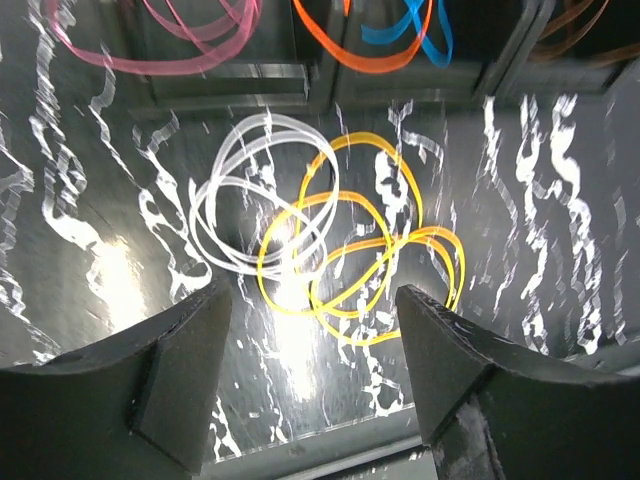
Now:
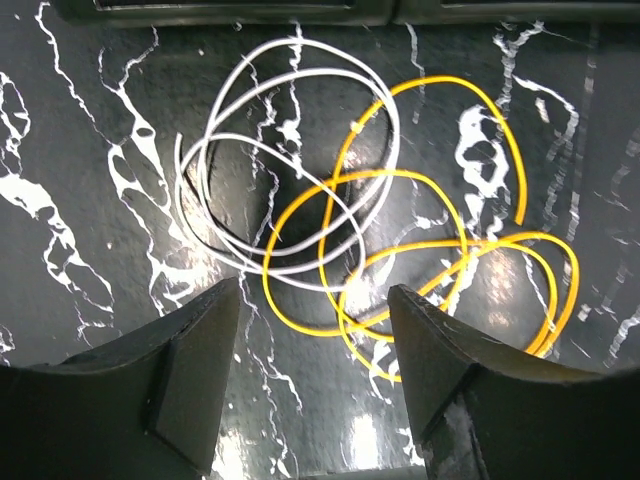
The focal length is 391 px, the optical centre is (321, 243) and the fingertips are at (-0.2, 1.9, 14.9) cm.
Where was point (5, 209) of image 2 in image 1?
[58, 243]
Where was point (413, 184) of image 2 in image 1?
[351, 205]
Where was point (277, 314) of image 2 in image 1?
[270, 304]
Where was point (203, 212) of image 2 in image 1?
[212, 235]
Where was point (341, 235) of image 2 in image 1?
[308, 242]
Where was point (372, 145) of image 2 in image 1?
[322, 182]
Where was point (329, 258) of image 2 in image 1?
[302, 259]
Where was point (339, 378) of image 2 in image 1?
[316, 350]
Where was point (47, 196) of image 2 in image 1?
[93, 231]
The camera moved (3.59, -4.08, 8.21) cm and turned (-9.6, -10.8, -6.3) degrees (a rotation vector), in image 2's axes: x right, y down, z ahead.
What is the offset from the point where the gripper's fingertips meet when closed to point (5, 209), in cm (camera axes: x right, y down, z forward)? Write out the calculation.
In image 1: (58, 243)
Lens distortion: small
Corrected for the turn = (58, 243) rotated by (9.6, 10.8, 6.3) degrees = (155, 157)
Shift in x = 155 − 5 = 150 px
Pixels from centre = 155 − 321 = -166 px
Depth = (focal length × move right − pixels from centre × move ahead) / shift = (391 × 3.59 − (-166) × 8.21) / 150 = (1403.69 − (-1362.86)) / 150 = 2766.55 / 150 = 18.4 cm
Right of the camera ≈ -15.1 cm
Down from the camera ≈ -1.6 cm
From the fingertips = (right, down, depth) − fingertips = (-15.1, -1.6, 18.4) − (-0.2, 1.9, 14.9) = (-14.9, -3.5, 3.5) cm
Between the fingers? no
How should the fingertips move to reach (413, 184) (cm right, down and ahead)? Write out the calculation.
In image 1: (351, 205)
Lens distortion: small
Corrected for the turn = (351, 205) rotated by (9.6, 10.8, 6.3) degrees = (437, 143)
Shift in y = 143 − 184 = -41 px
Pixels from centre = 143 − 243 = -100 px
Depth = (focal length × move down − pixels from centre × move ahead) / shift = (391 × (-4.08) − (-100) × 8.21) / (-41) = (-1595.28 − (-821)) / (-41) = -774.28 / (-41) = 18.9 cm
Right of the camera = (x − centre x) × depth / focal length = (413 − 321) × 18.9 / 391 = 4.4 cm
Down from the camera = (y − centre y) × depth / focal length = (184 − 243) × 18.9 / 391 = -2.9 cm
From the fingertips = (right, down, depth) − fingertips = (4.4, -2.9, 18.9) − (-0.2, 1.9, 14.9) = (4.6, -4.8, 4.0) cm
Between the fingers? no
